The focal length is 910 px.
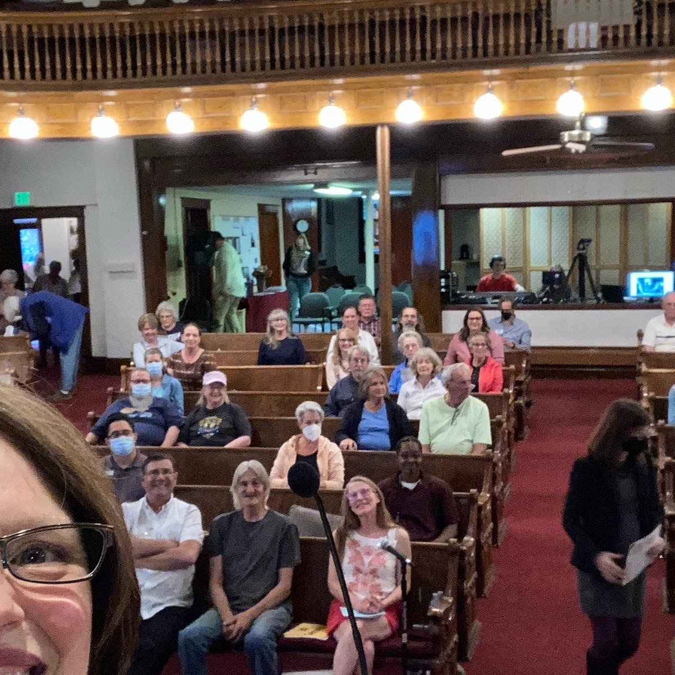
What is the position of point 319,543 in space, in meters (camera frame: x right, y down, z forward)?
(-0.08, 0.98, 4.31)

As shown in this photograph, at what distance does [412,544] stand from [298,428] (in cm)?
233

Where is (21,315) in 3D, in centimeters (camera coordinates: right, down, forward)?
(-371, -26, 1074)

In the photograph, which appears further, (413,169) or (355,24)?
(413,169)

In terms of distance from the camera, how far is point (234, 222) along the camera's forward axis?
51.8ft

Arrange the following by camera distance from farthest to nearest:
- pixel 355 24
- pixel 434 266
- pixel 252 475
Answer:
pixel 434 266 > pixel 355 24 > pixel 252 475

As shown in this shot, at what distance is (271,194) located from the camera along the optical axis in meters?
16.9

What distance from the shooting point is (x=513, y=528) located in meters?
6.18

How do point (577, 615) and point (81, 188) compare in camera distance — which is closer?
point (577, 615)

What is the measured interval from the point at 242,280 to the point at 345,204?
6.48 m

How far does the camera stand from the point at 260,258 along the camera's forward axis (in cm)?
1701

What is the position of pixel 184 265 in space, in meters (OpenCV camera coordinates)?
(-2.25, -1.07, 13.45)

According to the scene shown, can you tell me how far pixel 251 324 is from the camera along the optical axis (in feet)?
47.3

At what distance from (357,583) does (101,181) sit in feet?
30.8

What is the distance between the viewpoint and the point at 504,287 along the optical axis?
12.2 meters

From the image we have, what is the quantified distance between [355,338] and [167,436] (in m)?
1.91

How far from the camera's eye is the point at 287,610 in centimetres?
421

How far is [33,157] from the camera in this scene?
41.1 ft

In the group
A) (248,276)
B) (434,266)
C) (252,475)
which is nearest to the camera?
(252,475)

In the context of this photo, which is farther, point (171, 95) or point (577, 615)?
point (171, 95)

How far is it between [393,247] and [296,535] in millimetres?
10944

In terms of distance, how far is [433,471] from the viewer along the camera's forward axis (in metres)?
5.42

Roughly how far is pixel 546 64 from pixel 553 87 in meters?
0.26
